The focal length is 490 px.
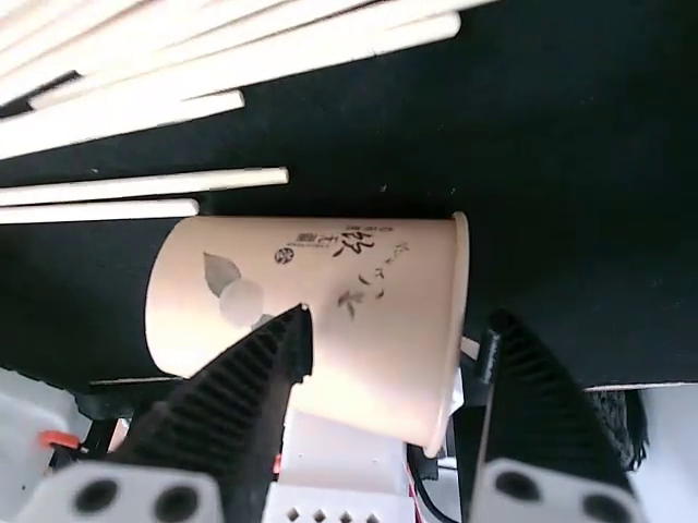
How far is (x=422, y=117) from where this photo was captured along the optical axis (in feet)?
0.441

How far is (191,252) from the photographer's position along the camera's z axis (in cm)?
14.1

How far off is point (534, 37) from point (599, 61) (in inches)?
0.68

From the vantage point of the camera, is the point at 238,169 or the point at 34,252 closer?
the point at 238,169

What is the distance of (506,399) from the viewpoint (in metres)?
0.095

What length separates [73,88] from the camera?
0.133 metres

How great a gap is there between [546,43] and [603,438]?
87 millimetres

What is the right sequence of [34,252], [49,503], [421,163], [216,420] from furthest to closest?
[34,252] > [421,163] > [216,420] > [49,503]

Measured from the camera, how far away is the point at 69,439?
295mm

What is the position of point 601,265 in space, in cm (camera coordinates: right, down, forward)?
(9.0, 0.4, 17.3)

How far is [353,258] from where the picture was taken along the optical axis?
0.429ft

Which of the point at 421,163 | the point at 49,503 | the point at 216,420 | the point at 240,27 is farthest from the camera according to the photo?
the point at 421,163

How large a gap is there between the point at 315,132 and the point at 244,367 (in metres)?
0.070

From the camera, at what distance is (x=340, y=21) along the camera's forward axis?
11.3 cm

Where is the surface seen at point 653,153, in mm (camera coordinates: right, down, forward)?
(85, -28, 136)

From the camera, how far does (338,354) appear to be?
0.127 metres

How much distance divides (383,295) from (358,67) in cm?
5.8

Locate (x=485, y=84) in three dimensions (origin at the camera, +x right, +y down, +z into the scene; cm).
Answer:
(3.6, -4.3, 12.6)

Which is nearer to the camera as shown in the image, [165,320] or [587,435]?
[587,435]

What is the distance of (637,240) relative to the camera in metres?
0.163

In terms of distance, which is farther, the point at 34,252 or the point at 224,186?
the point at 34,252

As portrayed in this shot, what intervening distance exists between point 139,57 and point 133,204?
56 mm

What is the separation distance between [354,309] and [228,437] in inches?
1.86
